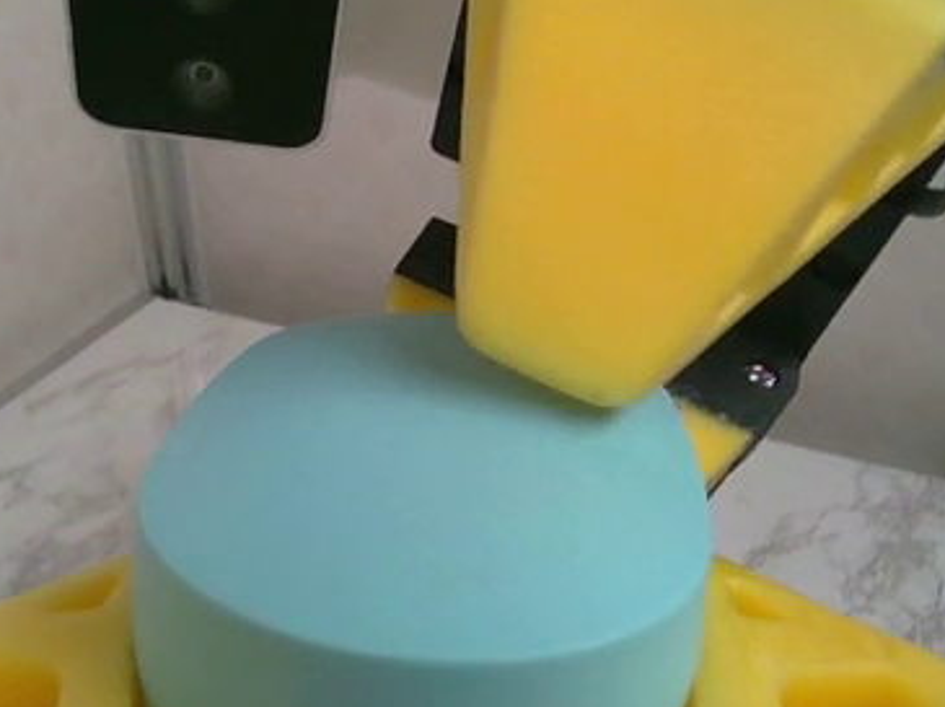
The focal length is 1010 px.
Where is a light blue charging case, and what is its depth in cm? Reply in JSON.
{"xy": [423, 578], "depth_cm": 5.7}
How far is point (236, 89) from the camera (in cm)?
16.2
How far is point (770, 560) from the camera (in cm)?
56.7
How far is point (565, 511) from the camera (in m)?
0.063
